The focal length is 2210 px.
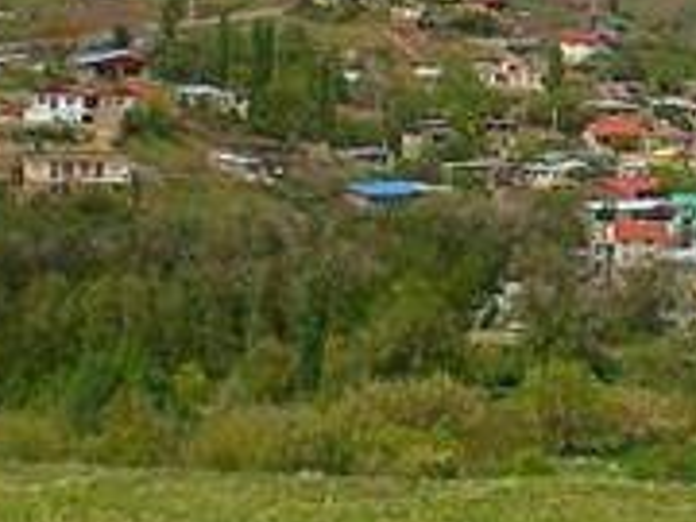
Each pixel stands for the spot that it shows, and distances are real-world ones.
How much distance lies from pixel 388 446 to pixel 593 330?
20476 millimetres

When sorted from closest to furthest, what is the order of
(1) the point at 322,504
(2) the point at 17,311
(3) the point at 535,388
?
(1) the point at 322,504, (3) the point at 535,388, (2) the point at 17,311

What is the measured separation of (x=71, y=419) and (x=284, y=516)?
88.3 feet

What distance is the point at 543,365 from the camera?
54.5 m

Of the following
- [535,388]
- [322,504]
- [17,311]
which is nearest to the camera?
[322,504]

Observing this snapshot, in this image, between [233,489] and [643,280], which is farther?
[643,280]

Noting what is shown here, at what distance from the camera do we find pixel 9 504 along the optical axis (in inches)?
919

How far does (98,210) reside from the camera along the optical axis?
227 feet

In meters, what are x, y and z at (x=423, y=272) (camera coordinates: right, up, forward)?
(2.15, -0.34, 63.79)

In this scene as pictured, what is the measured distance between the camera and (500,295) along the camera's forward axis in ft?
214

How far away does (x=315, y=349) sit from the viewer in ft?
187

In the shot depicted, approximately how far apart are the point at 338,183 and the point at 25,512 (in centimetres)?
5825

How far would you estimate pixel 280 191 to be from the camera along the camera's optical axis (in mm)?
77200

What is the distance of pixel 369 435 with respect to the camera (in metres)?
42.5

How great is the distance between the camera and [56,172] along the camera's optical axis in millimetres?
74772

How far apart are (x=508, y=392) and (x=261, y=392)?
19.3 ft

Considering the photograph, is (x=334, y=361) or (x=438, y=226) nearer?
(x=334, y=361)

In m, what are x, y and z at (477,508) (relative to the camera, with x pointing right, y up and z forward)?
(1.36, -2.59, 23.36)

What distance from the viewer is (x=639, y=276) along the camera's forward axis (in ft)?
214

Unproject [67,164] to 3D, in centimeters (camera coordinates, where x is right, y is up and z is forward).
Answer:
(-912, 323, 7534)

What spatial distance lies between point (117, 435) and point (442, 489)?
18155mm

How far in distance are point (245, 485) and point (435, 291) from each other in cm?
3513
